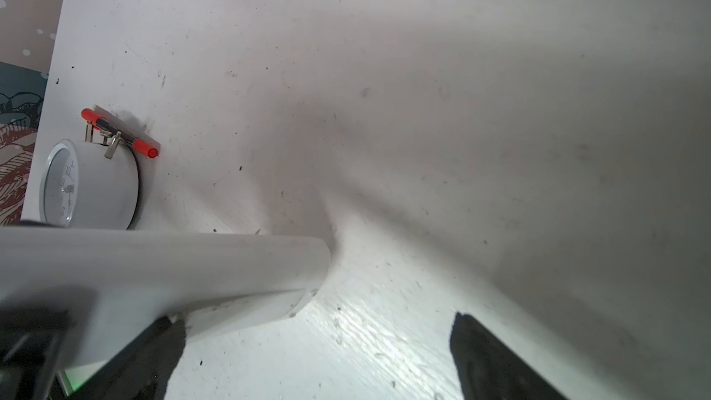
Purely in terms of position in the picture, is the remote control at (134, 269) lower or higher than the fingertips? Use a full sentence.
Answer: In the picture, the remote control at (134, 269) appears higher than the fingertips.
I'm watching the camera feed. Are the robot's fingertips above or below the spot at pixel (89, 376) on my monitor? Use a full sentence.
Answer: In the image, the robot's fingertips are above the spot at pixel (89, 376).
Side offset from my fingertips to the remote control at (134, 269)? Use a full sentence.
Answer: The lateral move that lines the hand up with the remote control at (134, 269) is 0.051 metres left.
